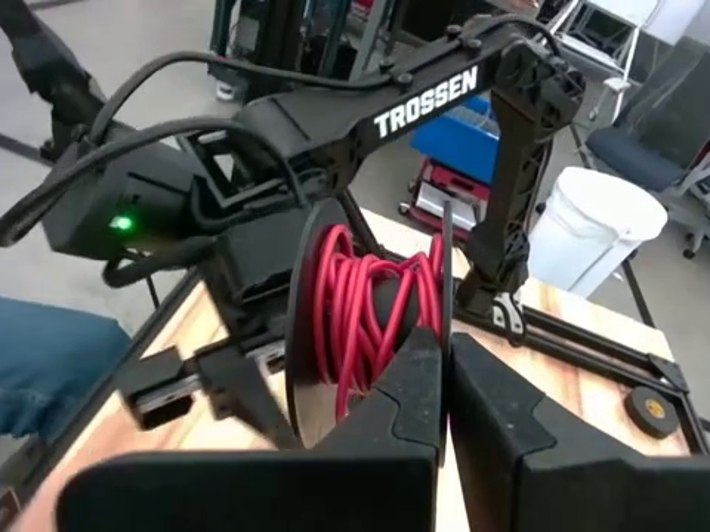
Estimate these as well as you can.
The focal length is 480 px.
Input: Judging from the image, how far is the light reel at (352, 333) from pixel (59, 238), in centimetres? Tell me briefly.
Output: Somewhere around 22 cm.
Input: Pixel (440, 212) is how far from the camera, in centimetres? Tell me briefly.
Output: Around 217 cm.
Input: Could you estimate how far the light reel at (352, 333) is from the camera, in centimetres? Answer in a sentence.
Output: It's roughly 12 cm from the lens.
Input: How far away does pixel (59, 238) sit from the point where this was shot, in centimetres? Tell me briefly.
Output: 27 cm, roughly.
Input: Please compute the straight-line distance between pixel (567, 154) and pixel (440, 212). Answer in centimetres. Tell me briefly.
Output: Around 184 cm, point to point.
